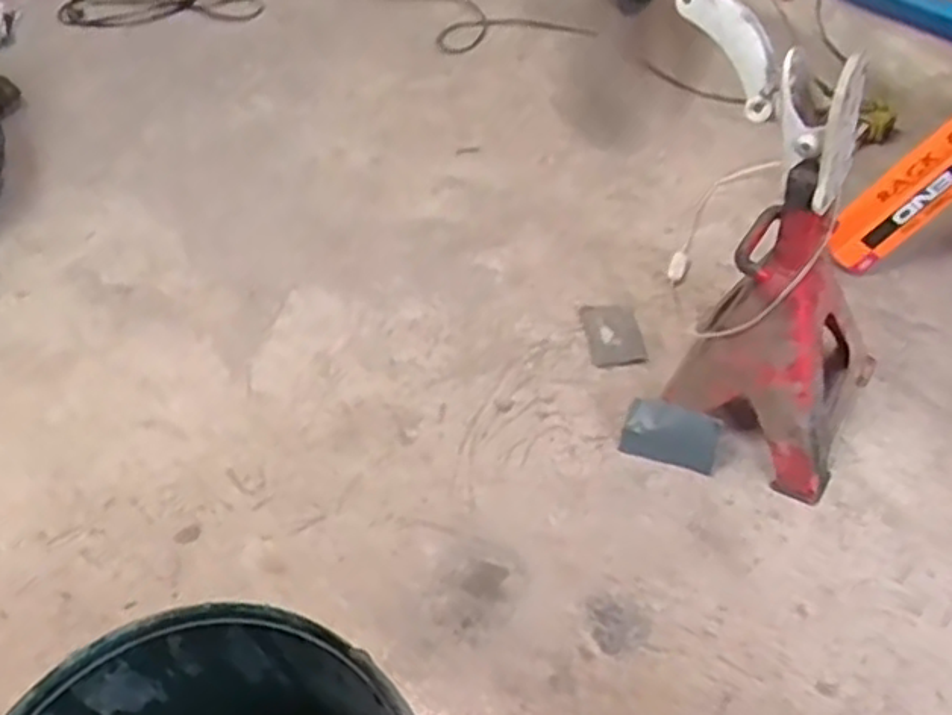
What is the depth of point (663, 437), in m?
1.022
